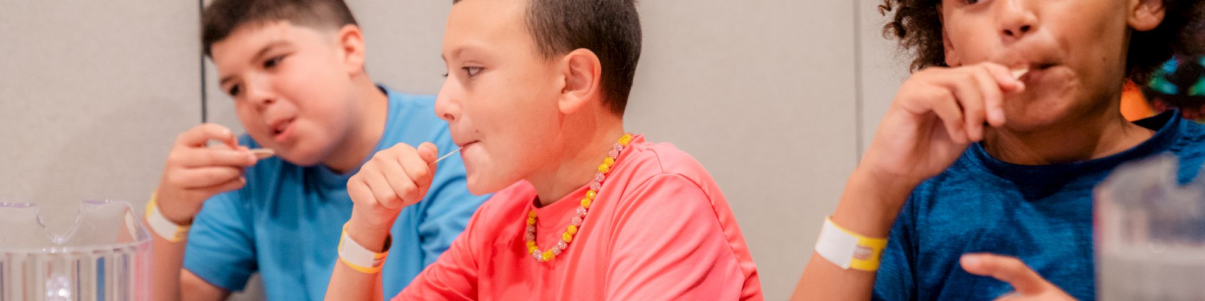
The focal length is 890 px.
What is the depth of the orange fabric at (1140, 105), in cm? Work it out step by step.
Edges: (1127, 82), (1154, 115)
Real size ≈ 6.8 cm
Size in pixels = √((1154 − 1127)² + (115 − 82)²) = 43 px
Distance = focal length × real size ÷ size in pixels = 890 × 6.8 ÷ 43 = 140.7 cm
